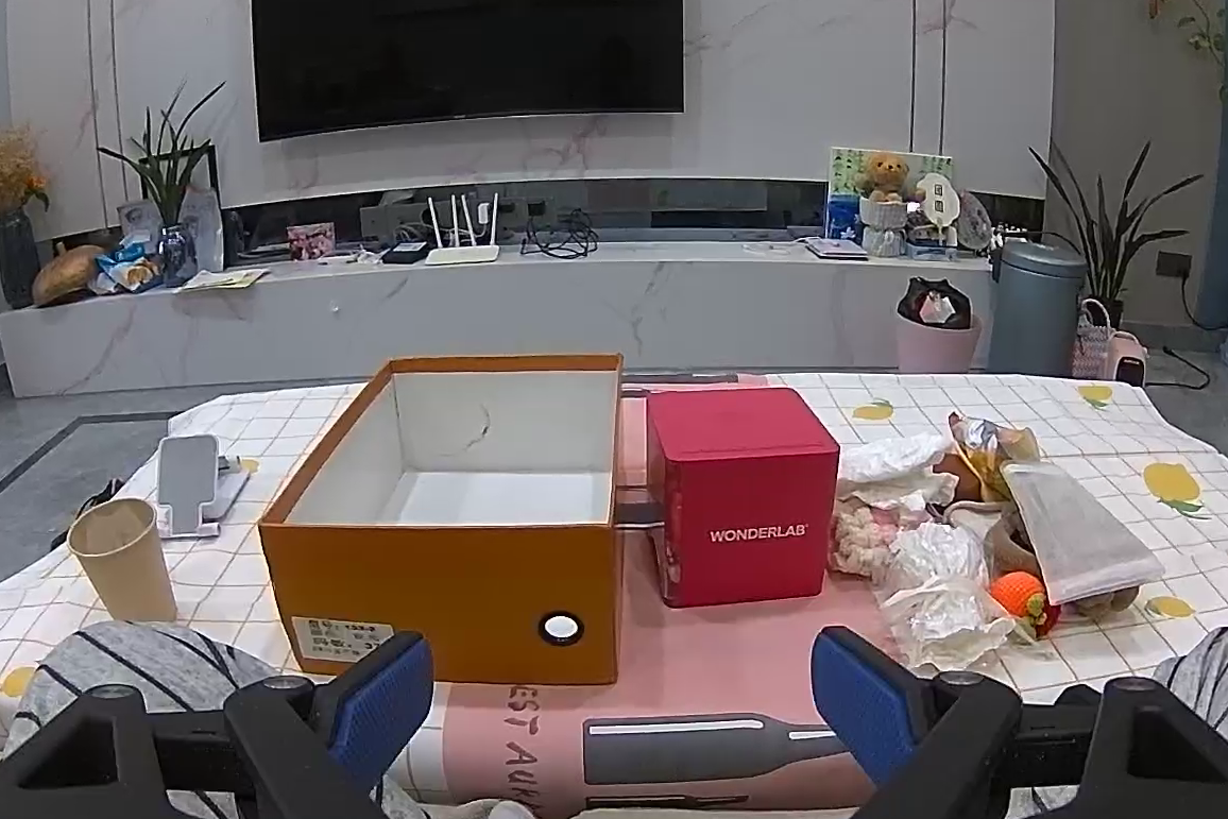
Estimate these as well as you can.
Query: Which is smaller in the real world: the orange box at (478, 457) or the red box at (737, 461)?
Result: red box
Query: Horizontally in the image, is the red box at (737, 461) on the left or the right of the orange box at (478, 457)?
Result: right
